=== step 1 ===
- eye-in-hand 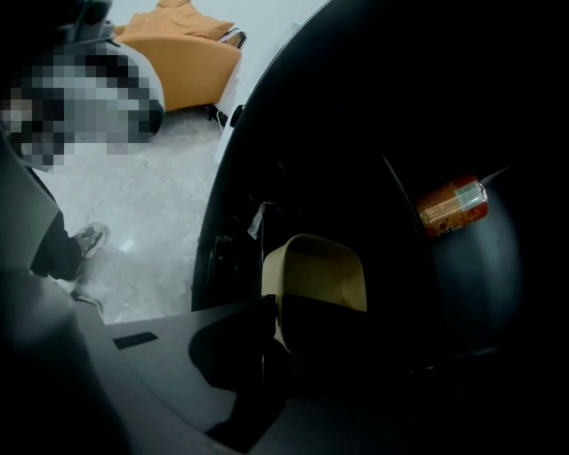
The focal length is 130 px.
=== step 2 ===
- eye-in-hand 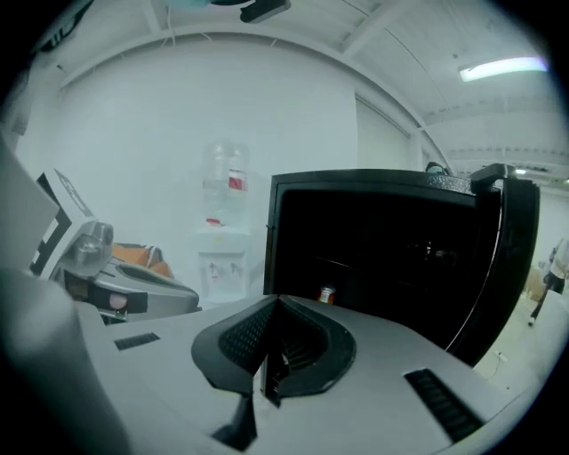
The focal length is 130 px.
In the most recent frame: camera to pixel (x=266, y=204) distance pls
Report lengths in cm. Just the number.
98.6

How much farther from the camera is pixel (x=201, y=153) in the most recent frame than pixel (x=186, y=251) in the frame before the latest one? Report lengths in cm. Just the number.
29.4

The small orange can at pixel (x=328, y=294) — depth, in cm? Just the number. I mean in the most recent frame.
43.2

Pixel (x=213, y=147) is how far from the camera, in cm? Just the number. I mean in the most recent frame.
61.1

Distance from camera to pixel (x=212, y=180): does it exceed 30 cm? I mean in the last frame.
Yes.

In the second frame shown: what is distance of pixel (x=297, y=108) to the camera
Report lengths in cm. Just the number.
91.3

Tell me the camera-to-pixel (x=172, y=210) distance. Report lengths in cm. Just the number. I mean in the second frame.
77.2

